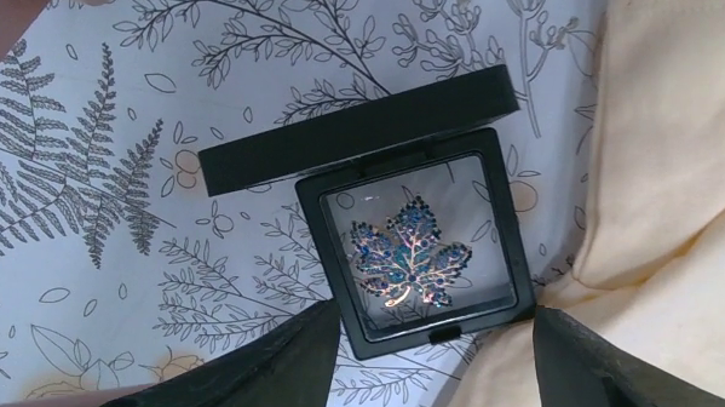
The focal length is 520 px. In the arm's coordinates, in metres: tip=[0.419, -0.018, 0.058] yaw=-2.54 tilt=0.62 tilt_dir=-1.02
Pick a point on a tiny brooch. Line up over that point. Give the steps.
Tiny brooch: pixel (407, 262)
Spot straight below the gripper: (431, 279)
Offset right in the image ≈ -0.009 m
Offset up in the image ≈ 0.006 m
Image right, in the arm's axes = (cos(yaw), sin(yaw)) = (cos(-2.54), sin(-2.54)) = (-0.824, -0.566)
Image up, in the arm's axes = (-sin(yaw), cos(yaw)) = (0.566, -0.824)
Move = offset right × image right + offset up × image up = -0.009 × (-0.824, -0.566) + 0.006 × (0.566, -0.824) = (0.011, 0.000) m
Goal = tip + move = (0.419, -0.018) + (0.011, 0.000) = (0.430, -0.018) m
Distance to move = √(0.011² + 0.000²) = 0.011 m
Lined up already (within 0.02 m)? 0.011 < 0.02, so yes
